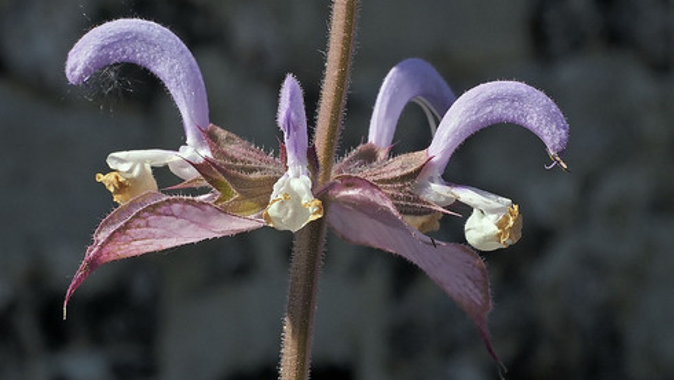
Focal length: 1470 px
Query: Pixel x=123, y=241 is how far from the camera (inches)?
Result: 5.7
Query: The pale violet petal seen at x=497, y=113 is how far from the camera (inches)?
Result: 6.2
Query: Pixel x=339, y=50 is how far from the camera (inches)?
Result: 6.1
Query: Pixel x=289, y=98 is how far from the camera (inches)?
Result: 5.9
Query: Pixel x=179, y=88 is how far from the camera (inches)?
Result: 6.4
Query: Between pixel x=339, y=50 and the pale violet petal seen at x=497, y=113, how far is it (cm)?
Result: 1.9
